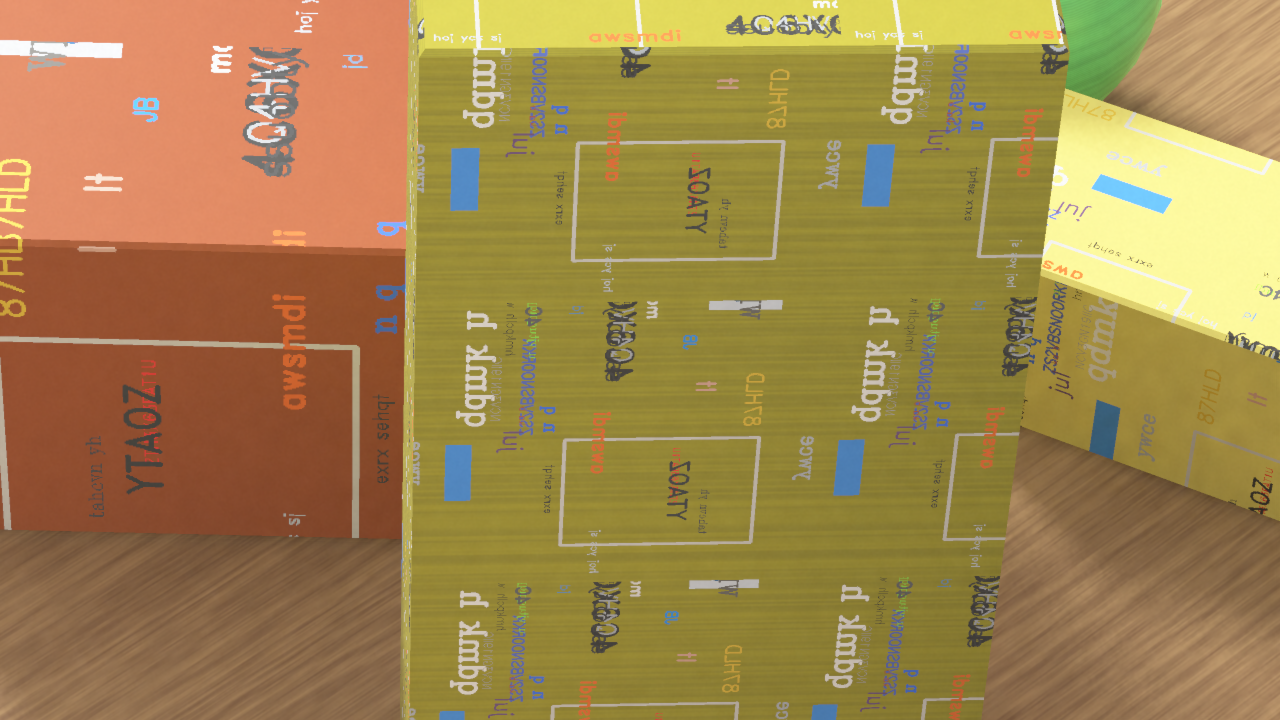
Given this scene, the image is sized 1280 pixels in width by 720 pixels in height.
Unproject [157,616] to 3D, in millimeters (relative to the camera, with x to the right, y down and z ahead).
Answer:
(-77, 41, 794)

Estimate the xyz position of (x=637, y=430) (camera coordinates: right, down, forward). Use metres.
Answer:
(0.000, 0.010, 0.690)

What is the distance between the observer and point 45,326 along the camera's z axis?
0.774m

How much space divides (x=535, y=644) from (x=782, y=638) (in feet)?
0.117

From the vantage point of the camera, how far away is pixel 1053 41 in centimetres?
64.8

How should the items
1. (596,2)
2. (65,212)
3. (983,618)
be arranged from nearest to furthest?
1. (596,2)
2. (983,618)
3. (65,212)

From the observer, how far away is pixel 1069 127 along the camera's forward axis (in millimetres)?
835

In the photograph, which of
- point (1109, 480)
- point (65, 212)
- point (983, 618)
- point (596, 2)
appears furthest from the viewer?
point (1109, 480)

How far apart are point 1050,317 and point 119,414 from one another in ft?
0.499

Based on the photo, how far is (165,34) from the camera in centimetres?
79.9

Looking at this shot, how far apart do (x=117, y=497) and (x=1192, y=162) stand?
0.186 meters

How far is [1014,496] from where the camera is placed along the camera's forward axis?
822mm

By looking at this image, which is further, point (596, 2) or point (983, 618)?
point (983, 618)

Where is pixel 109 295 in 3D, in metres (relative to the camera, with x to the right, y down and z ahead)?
(-0.082, -0.010, 0.770)

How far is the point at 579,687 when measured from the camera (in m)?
0.726

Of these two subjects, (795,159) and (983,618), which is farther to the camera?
(983,618)

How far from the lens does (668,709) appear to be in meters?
0.731

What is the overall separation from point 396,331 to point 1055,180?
120 millimetres

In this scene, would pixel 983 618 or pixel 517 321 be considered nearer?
pixel 517 321

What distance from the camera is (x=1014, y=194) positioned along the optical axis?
664mm

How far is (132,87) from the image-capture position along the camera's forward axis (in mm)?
789

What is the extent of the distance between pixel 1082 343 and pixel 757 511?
0.127 metres

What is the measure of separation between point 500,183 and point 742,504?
0.231 ft
